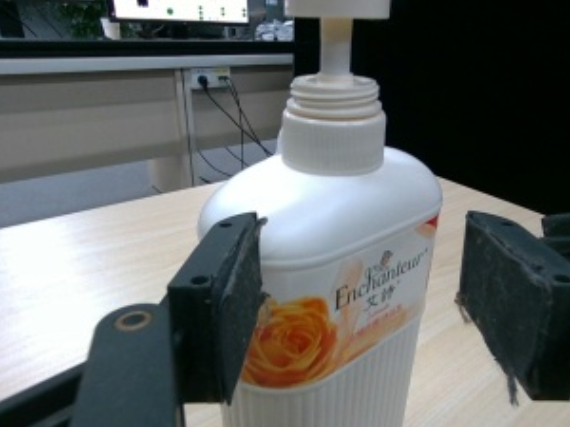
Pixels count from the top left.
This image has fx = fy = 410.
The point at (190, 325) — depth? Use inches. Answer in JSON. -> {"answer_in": 2.9}
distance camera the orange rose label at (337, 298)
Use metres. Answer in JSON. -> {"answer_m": 0.132}
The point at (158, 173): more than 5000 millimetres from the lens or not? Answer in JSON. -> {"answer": false}
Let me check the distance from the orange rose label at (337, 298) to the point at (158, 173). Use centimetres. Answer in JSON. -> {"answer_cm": 216.7}
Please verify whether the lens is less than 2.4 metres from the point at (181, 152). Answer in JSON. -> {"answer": true}
